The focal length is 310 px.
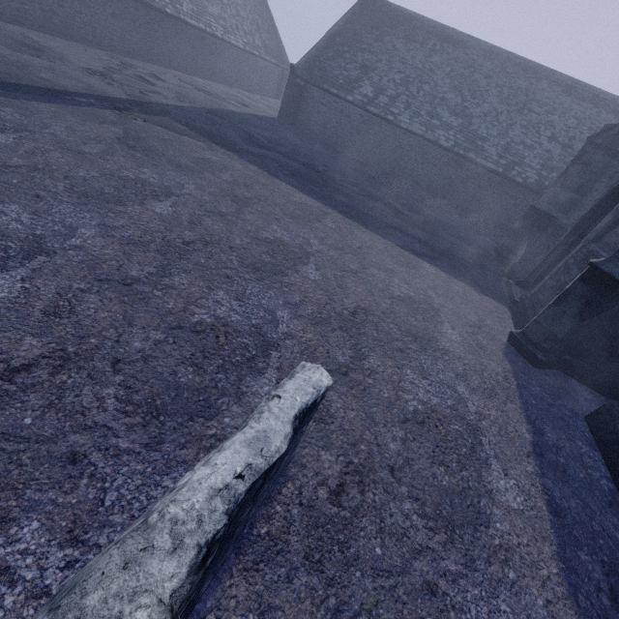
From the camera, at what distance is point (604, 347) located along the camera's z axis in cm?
685

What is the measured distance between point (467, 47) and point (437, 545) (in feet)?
93.4

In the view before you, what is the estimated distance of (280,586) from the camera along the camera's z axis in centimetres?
243

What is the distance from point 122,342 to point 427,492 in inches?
154

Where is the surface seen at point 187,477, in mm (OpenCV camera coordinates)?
(-511, 701, 1293)

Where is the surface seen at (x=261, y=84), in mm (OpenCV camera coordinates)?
(-4718, -22160, 30500)

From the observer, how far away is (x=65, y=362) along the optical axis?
3164mm

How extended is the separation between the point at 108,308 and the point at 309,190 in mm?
8946

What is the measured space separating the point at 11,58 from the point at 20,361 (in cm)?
1332

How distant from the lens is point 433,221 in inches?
588

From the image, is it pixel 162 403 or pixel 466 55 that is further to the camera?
pixel 466 55

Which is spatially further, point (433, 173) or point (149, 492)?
point (433, 173)

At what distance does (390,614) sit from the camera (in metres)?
2.55

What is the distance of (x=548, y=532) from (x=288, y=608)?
3.38m

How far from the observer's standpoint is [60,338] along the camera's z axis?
335 cm

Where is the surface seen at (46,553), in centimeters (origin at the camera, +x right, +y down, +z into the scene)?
(-179, 167, 211)

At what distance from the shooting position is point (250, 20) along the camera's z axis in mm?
27703

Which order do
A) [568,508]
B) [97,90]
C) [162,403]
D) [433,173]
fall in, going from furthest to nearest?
[433,173]
[97,90]
[568,508]
[162,403]

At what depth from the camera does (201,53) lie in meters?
23.3

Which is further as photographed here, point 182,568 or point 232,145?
point 232,145

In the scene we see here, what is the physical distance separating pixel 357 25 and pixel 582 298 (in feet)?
82.6

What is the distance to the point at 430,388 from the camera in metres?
5.04

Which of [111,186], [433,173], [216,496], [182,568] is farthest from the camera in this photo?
[433,173]
